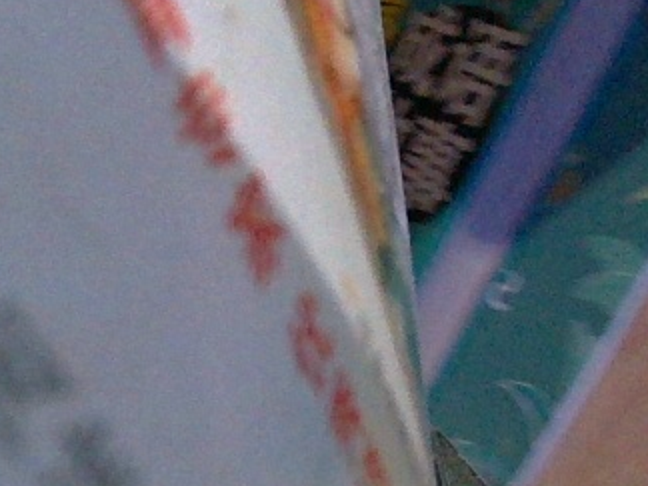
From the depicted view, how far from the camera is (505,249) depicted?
0.332 meters

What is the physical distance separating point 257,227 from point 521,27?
0.284 metres

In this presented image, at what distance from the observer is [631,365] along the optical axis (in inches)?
11.38

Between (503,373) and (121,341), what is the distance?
0.963 ft

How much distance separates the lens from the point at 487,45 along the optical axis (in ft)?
1.067

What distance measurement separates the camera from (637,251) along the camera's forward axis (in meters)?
0.291

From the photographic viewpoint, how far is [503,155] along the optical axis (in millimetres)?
317

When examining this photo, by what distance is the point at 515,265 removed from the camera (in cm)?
32.8

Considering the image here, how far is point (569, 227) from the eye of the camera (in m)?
0.312

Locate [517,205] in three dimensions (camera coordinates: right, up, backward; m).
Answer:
(0.078, 0.015, -0.325)

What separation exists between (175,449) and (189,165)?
0.018 m

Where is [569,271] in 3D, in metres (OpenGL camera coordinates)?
(0.095, -0.011, -0.310)

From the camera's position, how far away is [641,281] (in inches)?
11.35

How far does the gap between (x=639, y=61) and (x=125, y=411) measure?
296 mm

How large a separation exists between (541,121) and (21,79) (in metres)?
0.289

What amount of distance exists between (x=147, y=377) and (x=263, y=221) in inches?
0.56

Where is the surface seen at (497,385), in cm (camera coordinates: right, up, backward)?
(7.1, -5.9, -32.7)

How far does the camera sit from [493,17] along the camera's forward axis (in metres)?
0.325
